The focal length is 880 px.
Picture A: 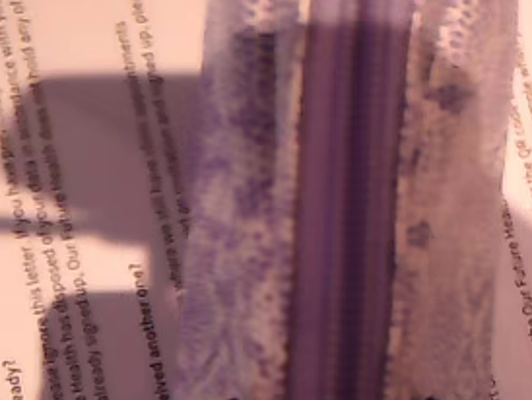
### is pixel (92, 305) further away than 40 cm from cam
No.

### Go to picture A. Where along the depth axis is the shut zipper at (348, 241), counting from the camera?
10.4 cm.

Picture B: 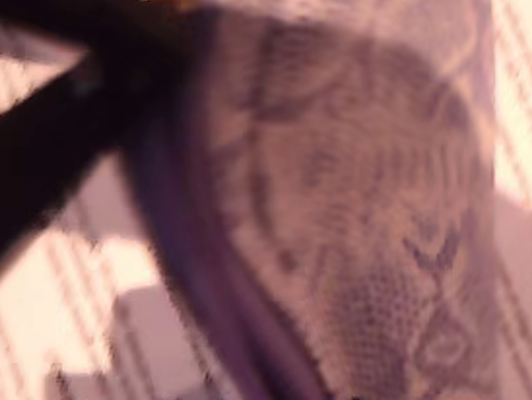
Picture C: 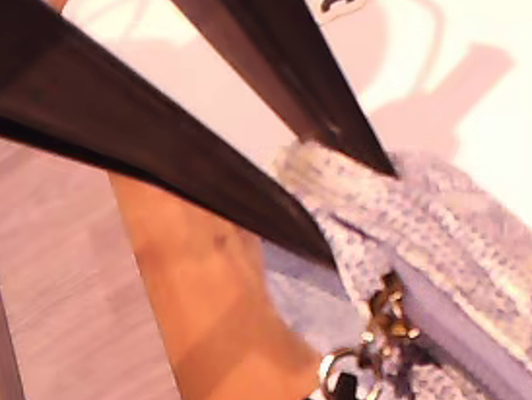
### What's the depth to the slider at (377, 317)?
13.2 cm.

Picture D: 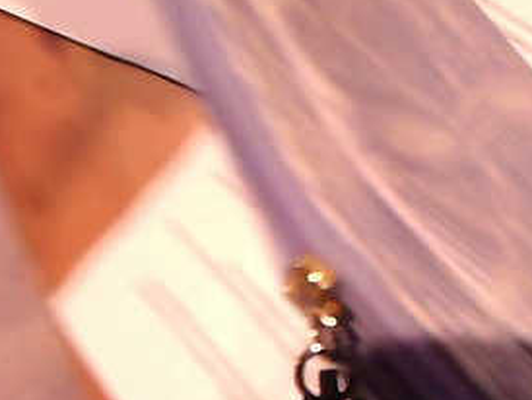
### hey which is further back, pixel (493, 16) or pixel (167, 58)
Pixel (167, 58).

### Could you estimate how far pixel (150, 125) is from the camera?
30.9 cm.

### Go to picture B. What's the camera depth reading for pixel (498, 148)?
20.1 cm.

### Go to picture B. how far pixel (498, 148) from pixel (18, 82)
11.1 cm.

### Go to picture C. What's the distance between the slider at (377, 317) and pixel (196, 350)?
19.7 cm.

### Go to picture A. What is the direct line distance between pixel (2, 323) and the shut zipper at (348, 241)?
11.5 cm.

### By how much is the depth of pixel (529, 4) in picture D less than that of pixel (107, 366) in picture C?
105.6 cm.

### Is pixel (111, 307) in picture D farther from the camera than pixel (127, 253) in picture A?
Yes.

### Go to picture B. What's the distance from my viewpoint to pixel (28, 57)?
20.7 cm.

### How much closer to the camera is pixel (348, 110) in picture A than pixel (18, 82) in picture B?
9.9 cm.

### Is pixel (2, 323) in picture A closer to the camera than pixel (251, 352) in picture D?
Yes.

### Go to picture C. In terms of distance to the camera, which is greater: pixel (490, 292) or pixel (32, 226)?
Pixel (32, 226).

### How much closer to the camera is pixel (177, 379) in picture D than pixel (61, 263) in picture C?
122.4 cm.

